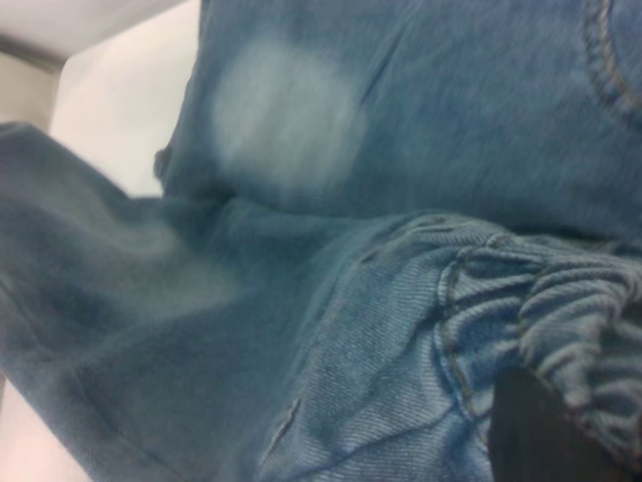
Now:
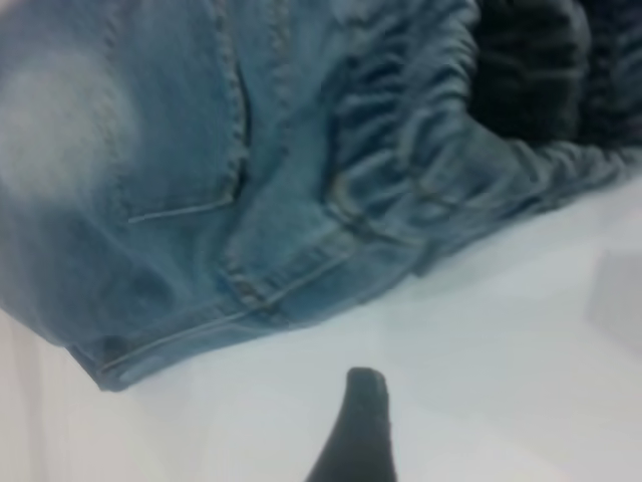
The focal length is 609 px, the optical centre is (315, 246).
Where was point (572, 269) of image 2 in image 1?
out of view
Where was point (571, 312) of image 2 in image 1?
out of view
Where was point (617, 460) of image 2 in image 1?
out of view
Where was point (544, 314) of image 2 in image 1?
out of view
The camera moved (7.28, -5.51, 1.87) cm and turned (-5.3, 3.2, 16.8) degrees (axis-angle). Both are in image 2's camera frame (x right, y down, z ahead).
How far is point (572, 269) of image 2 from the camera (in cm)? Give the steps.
Same point in image 1: out of view, so can't triangulate
Depth by eye ≈ 20.9 cm
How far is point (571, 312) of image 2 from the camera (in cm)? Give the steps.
Same point in image 1: out of view, so can't triangulate
Depth by eye ≈ 21.0 cm
